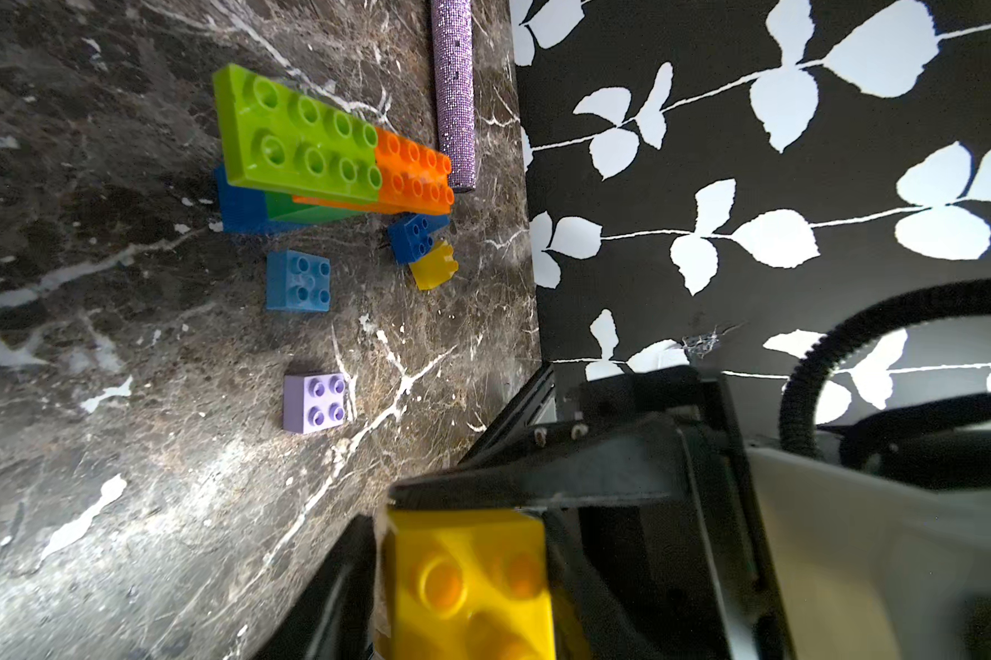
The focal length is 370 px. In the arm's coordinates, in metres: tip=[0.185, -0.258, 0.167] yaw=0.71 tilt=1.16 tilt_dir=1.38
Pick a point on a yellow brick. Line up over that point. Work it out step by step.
Yellow brick: at (467, 575)
Going straight down, the gripper lands at: (151, 460)
Error right in the image ≈ -0.015 m, ignoring height (the point only appears right of the landing spot because of the viewpoint)
Error up in the image ≈ -0.002 m
Image right, in the arm's axes = (cos(yaw), sin(yaw)) = (cos(0.71), sin(0.71)) = (0.758, 0.652)
Image up, in the arm's axes = (-sin(yaw), cos(yaw)) = (-0.652, 0.758)
Move = error right × image right + error up × image up = -0.015 × (0.758, 0.652) + (-0.002) × (-0.652, 0.758) = (-0.010, -0.011) m
Target = tip + move = (0.185, -0.258) + (-0.010, -0.011) = (0.175, -0.269) m
Distance to move = √((-0.010)² + (-0.011)²) = 0.015 m
Lined up before the move (within 0.02 m)? 0.015 < 0.02, so yes
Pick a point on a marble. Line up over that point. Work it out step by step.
Marble: at (95, 338)
Going straight down, the gripper lands at: (151, 460)
Error right in the image ≈ -0.024 m
Error up in the image ≈ 0.050 m
Image right, in the arm's axes = (cos(yaw), sin(yaw)) = (cos(0.71), sin(0.71)) = (0.758, 0.652)
Image up, in the arm's axes = (-sin(yaw), cos(yaw)) = (-0.652, 0.758)
Move = error right × image right + error up × image up = -0.024 × (0.758, 0.652) + 0.050 × (-0.652, 0.758) = (-0.051, 0.022) m
Target = tip + move = (0.185, -0.258) + (-0.051, 0.022) = (0.134, -0.236) m
Distance to move = √((-0.051)² + 0.022²) = 0.056 m
Lined up before the move (within 0.02 m)? 0.056 ≥ 0.02, so no
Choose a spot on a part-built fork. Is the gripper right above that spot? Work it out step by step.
Part-built fork: at (328, 149)
Going straight down, the gripper lands at: (151, 460)
Error right in the image ≈ 0.005 m
Error up in the image ≈ 0.115 m
Image right, in the arm's axes = (cos(yaw), sin(yaw)) = (cos(0.71), sin(0.71)) = (0.758, 0.652)
Image up, in the arm's axes = (-sin(yaw), cos(yaw)) = (-0.652, 0.758)
Move = error right × image right + error up × image up = 0.005 × (0.758, 0.652) + 0.115 × (-0.652, 0.758) = (-0.071, 0.090) m
Target = tip + move = (0.185, -0.258) + (-0.071, 0.090) = (0.114, -0.168) m
Distance to move = √((-0.071)² + 0.090²) = 0.115 m
Lined up (within 0.02 m)? 0.115 ≥ 0.02, so no
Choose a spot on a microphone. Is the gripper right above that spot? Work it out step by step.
Microphone: at (453, 79)
Going straight down, the gripper lands at: (151, 460)
Error right in the image ≈ 0.214 m
Error up in the image ≈ 0.309 m
Image right, in the arm's axes = (cos(yaw), sin(yaw)) = (cos(0.71), sin(0.71)) = (0.758, 0.652)
Image up, in the arm's axes = (-sin(yaw), cos(yaw)) = (-0.652, 0.758)
Move = error right × image right + error up × image up = 0.214 × (0.758, 0.652) + 0.309 × (-0.652, 0.758) = (-0.039, 0.374) m
Target = tip + move = (0.185, -0.258) + (-0.039, 0.374) = (0.146, 0.116) m
Distance to move = √((-0.039)² + 0.374²) = 0.376 m
Lined up (within 0.02 m)? 0.376 ≥ 0.02, so no
